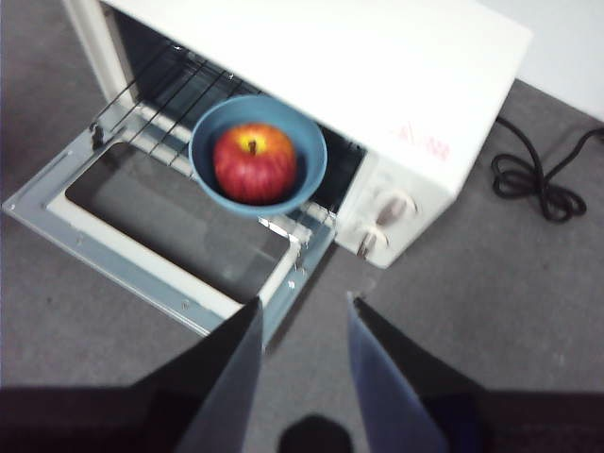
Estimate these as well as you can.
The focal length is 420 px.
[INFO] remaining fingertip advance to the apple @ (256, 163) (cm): 23.0
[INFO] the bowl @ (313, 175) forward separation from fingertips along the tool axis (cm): 24.9
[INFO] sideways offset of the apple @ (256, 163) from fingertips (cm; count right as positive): -4.3
